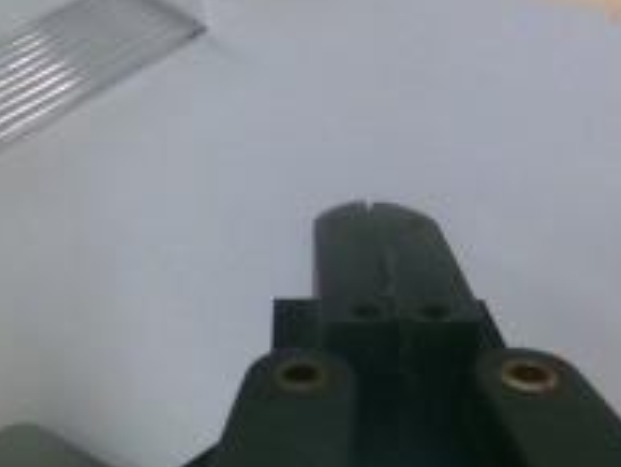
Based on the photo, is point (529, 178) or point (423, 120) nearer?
point (529, 178)

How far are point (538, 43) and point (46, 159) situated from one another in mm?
219

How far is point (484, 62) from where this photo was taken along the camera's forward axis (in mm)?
300

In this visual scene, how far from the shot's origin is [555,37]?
305 mm

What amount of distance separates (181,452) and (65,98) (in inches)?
7.65

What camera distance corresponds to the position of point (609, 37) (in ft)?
0.979

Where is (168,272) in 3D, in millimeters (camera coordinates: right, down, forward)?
(-50, 13, 246)

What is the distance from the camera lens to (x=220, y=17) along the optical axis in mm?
360

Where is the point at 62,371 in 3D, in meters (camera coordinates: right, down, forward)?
(-0.079, 0.044, 0.224)

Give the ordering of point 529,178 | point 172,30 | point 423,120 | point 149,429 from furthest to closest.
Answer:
point 172,30
point 423,120
point 529,178
point 149,429

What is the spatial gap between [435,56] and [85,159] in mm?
159

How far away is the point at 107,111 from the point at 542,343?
21.5cm

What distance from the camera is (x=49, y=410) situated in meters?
0.215

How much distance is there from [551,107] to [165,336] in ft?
0.560

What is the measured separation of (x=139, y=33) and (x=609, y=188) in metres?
0.234

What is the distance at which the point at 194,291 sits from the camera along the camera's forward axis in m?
0.239

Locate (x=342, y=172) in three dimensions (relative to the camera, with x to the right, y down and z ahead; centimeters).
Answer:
(1.2, -2.3, 26.8)

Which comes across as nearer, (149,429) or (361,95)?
(149,429)

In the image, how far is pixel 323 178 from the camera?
0.267m

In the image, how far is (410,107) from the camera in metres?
0.287

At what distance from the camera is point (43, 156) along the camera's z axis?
0.302m

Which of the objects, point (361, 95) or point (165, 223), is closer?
point (165, 223)

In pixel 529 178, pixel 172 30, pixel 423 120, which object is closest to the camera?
pixel 529 178
